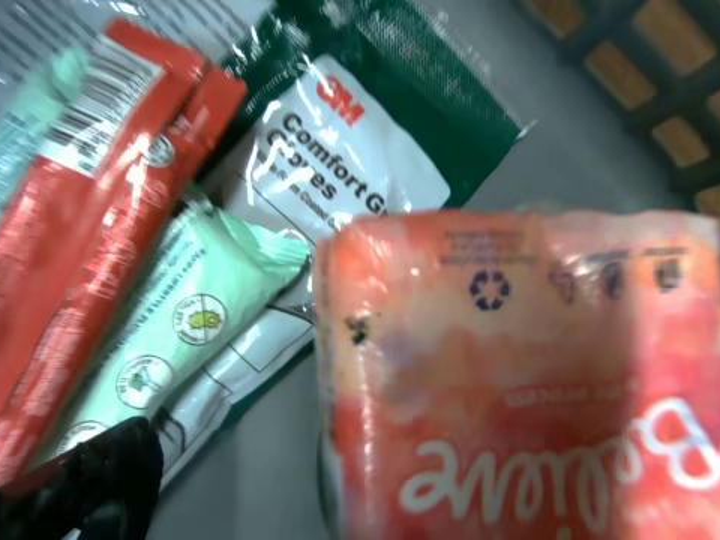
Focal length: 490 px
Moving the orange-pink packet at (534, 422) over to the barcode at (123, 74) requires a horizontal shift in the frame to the left.
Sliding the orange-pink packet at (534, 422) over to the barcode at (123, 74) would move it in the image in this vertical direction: up.
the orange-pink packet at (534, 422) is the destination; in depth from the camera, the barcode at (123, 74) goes closer
